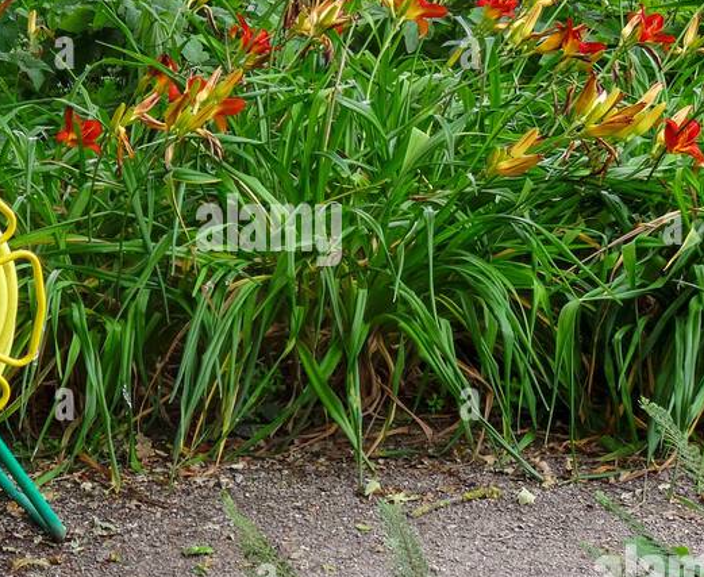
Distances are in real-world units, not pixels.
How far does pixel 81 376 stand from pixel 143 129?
77 centimetres

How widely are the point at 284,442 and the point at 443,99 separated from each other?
48.4 inches

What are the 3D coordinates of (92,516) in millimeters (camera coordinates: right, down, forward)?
(-642, 565, 4092)

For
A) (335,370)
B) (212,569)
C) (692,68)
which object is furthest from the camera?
(692,68)

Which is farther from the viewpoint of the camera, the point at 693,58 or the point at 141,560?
the point at 693,58

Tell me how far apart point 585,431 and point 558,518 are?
52cm

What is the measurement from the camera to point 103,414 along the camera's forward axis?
14.1 ft

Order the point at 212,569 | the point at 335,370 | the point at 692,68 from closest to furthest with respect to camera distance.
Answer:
the point at 212,569
the point at 335,370
the point at 692,68

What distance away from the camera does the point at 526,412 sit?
15.7 feet

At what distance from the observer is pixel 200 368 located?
4.41 meters

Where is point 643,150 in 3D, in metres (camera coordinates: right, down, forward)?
(0.87, -0.41, 5.01)

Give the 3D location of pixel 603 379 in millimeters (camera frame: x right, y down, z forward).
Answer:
(712, 257, 4771)

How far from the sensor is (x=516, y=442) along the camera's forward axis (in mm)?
4562

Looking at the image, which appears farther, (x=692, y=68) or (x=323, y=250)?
(x=692, y=68)

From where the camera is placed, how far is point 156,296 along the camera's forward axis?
4.53m

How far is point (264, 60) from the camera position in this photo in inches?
196

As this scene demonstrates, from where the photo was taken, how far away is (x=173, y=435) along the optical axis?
4484 millimetres

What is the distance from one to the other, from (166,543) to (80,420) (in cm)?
53

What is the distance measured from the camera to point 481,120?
5.07 metres

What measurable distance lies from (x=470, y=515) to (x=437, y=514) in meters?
0.08

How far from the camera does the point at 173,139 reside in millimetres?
4475

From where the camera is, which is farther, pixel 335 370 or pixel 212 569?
pixel 335 370

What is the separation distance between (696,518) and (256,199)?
1446 mm
